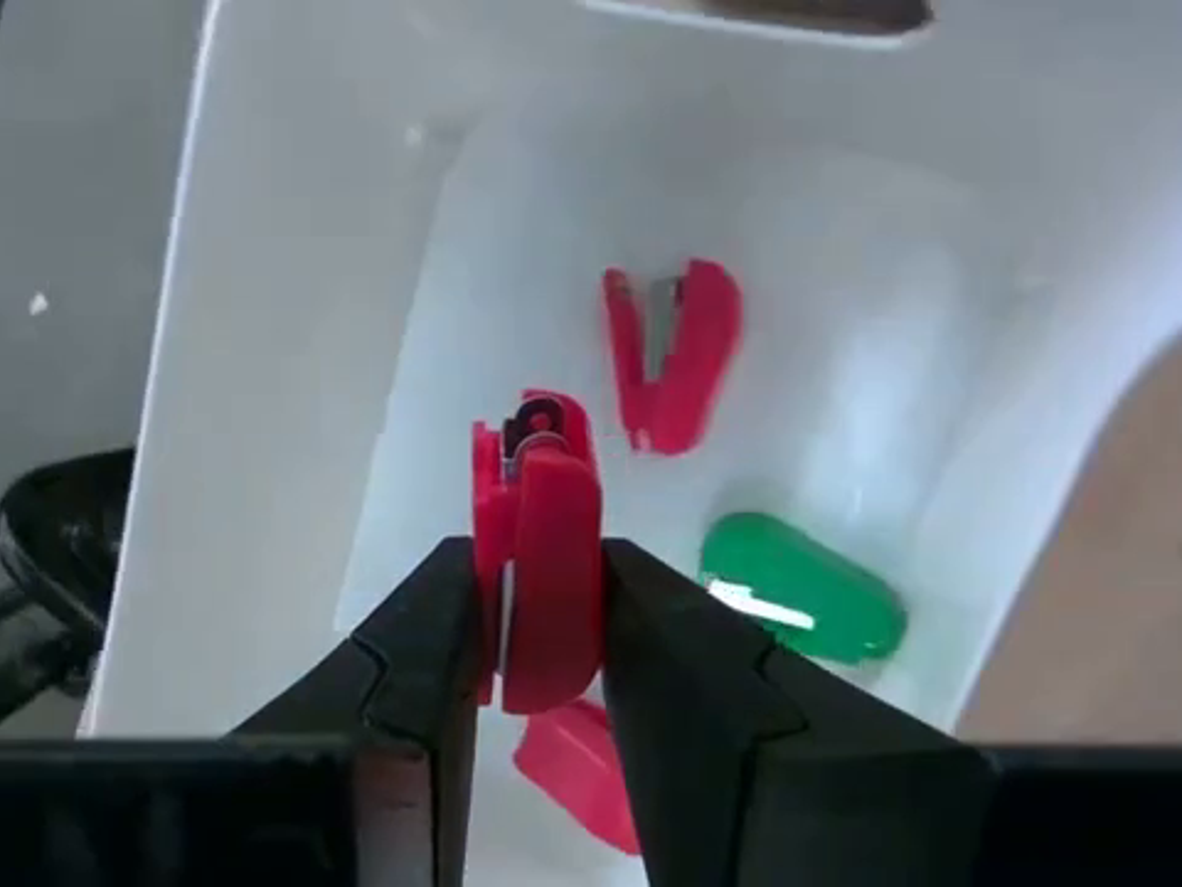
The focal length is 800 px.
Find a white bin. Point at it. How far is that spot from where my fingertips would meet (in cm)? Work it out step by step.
Where the fingertips would meet: at (547, 590), depth ≈ 11.0 cm
White bin: at (964, 188), depth ≈ 15.6 cm
Ahead = object depth - fingertip depth = 15.6 - 11.0 = 4.6 cm
Right of the fingertips ≈ 8.7 cm
Down from the fingertips ≈ -7.1 cm
Straight-line distance = √(ahead² + right² + down²) = √(4.6² + 8.7² + (-7.1)²) = 12.1 cm
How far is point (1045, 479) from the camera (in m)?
0.157
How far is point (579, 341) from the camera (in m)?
0.187
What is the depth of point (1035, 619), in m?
0.161
